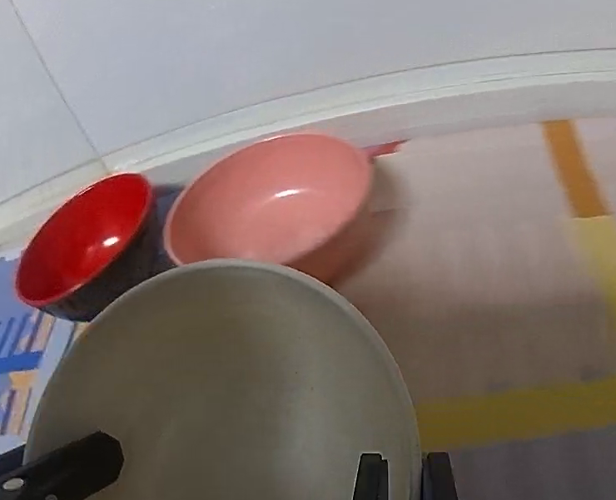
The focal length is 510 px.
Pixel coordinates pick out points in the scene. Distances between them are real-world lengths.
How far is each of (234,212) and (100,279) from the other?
0.101 meters

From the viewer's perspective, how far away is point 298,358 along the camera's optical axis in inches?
6.10

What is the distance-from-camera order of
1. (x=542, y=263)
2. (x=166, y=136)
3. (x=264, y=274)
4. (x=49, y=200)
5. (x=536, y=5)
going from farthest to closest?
1. (x=49, y=200)
2. (x=166, y=136)
3. (x=536, y=5)
4. (x=542, y=263)
5. (x=264, y=274)

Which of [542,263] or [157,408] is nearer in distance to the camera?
[157,408]

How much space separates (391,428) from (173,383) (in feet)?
0.256

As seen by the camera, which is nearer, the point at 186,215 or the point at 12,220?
the point at 186,215

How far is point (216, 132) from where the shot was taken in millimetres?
396

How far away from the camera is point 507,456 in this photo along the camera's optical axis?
0.202 m

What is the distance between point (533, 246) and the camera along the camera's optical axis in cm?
27.9

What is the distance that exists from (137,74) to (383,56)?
0.597 feet

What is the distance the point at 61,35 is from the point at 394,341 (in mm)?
328

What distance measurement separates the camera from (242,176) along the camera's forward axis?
1.138 feet

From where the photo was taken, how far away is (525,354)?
0.234 meters

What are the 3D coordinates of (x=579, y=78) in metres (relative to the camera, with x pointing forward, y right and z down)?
(0.322, 0.189, -0.133)

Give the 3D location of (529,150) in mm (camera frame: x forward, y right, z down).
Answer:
(329, 150, -74)

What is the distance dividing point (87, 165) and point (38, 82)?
91mm

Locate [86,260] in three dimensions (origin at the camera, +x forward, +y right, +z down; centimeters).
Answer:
(37.5, -17.3, 0.3)

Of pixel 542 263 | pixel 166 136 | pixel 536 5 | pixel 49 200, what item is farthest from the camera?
pixel 49 200

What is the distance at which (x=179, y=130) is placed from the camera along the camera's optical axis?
1.304 feet

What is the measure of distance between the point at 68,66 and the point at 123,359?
0.297 metres

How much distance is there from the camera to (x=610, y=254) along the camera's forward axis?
258 mm

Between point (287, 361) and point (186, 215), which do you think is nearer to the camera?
point (287, 361)

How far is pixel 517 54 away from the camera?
1.084 ft
